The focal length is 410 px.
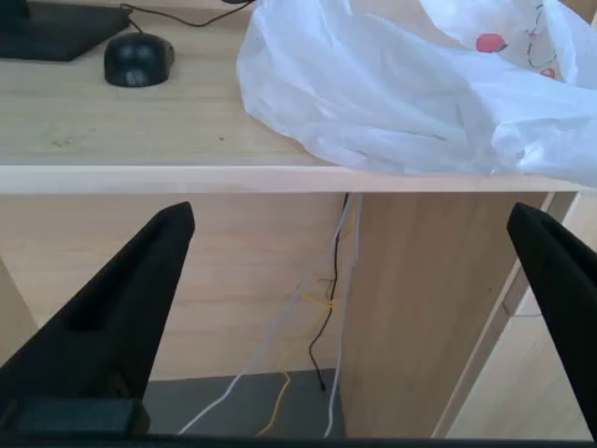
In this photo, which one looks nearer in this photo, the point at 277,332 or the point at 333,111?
the point at 333,111

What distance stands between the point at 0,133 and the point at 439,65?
26.1 centimetres

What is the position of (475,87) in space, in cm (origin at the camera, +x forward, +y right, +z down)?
(16.3, 7.2, -5.6)

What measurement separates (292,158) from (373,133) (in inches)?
2.06

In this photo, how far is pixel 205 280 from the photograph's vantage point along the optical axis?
905 millimetres

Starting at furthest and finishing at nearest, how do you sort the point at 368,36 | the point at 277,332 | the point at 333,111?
the point at 277,332 > the point at 333,111 > the point at 368,36

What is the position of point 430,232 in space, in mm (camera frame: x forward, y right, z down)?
(500, 165, 10)

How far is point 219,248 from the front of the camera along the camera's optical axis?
0.857 m

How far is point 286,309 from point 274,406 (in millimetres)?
274

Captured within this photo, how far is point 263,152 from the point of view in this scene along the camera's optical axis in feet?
0.836

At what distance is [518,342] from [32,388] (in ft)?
1.317

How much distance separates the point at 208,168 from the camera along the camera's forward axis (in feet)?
0.786

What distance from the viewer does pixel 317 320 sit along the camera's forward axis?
993 millimetres

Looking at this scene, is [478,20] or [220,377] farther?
[220,377]

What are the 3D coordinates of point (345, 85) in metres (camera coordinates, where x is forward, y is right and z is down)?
(0.227, 0.026, -0.077)

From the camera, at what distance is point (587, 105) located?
160 millimetres

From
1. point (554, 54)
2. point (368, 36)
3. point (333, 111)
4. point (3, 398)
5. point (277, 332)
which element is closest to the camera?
point (3, 398)

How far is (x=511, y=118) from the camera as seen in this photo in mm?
156

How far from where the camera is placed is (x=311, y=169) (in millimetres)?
243

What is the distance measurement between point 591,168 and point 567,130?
1.17 inches

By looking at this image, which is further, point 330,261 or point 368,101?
point 330,261

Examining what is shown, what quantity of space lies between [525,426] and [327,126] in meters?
0.460

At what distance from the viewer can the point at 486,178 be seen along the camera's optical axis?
0.256 meters
